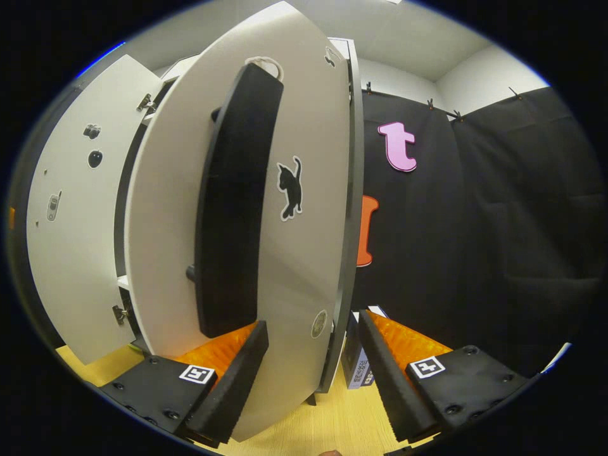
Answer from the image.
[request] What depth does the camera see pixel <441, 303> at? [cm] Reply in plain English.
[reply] It's roughly 68.3cm from the lens.
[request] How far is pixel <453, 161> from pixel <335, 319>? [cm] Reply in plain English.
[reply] It comes to 93.8cm.
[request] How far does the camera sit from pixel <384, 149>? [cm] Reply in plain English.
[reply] 72.7cm.
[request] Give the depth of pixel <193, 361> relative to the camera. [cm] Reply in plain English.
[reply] It's about 7.0cm away.
